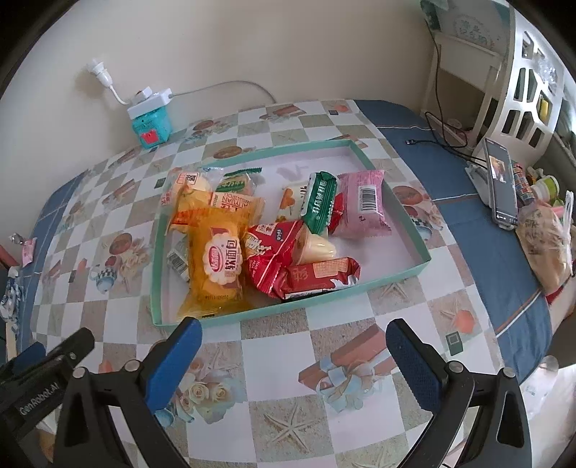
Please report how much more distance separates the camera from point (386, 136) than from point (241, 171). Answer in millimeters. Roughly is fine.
84
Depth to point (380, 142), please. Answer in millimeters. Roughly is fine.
358
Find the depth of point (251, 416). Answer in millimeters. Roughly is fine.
159
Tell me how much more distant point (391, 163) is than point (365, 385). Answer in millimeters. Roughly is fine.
155
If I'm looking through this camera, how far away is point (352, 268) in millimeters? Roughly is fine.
182
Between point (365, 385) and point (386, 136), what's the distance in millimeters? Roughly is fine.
429
